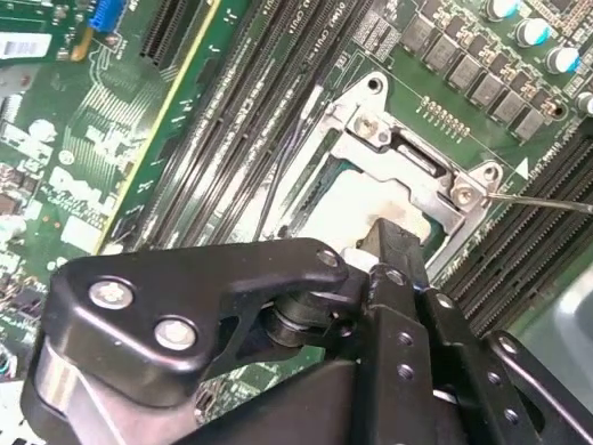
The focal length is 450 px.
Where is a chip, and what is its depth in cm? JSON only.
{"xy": [490, 86], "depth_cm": 15.7}
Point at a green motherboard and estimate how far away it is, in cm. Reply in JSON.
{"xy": [153, 130], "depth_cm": 13.8}
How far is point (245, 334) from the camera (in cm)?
10.0
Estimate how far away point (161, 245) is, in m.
0.19
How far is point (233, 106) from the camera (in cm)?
16.4
